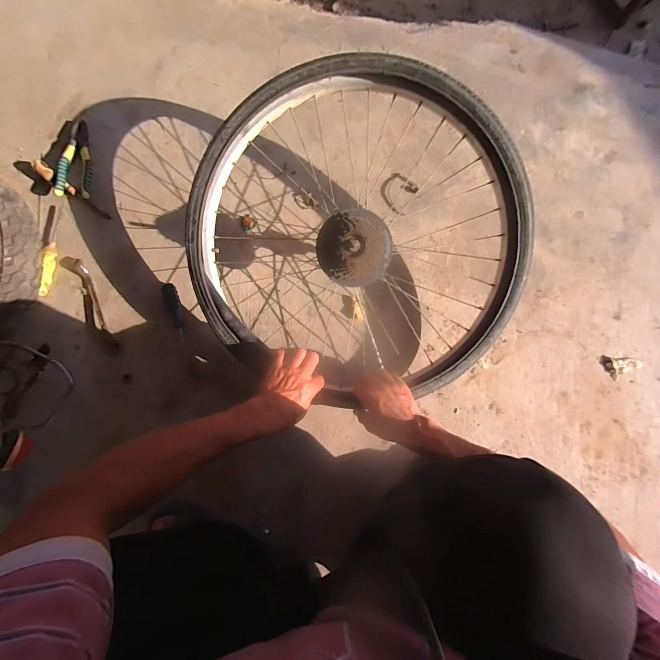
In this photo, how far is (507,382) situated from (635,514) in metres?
0.314

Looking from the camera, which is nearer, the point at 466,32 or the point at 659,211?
the point at 659,211

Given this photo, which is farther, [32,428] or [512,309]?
[32,428]

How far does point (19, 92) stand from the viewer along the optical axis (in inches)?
29.73

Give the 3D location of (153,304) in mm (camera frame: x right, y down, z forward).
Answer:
(-385, -55, 678)

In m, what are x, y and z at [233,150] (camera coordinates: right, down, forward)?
(-0.168, -0.313, 0.541)

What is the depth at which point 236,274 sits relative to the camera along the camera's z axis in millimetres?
670

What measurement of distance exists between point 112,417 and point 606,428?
972 millimetres

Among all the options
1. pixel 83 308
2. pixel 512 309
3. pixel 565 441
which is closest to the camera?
pixel 512 309

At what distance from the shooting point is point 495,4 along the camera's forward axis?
0.949m

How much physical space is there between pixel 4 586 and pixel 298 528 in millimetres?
464

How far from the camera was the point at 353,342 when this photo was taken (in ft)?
2.121

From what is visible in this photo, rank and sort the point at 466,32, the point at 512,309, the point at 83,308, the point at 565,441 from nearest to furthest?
1. the point at 512,309
2. the point at 565,441
3. the point at 83,308
4. the point at 466,32

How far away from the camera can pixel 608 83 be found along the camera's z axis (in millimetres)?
692

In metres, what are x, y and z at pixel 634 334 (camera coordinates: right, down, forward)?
(0.590, 0.009, 0.603)

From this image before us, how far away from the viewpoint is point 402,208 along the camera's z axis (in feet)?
2.158

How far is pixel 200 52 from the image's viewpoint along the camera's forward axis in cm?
75.4

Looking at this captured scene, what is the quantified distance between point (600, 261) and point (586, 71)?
44.9 centimetres

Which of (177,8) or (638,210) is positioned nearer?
(638,210)

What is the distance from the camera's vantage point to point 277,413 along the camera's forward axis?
0.467 metres

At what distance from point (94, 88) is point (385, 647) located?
114.3 centimetres

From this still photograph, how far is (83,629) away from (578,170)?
3.256 ft

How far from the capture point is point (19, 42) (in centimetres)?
76.1
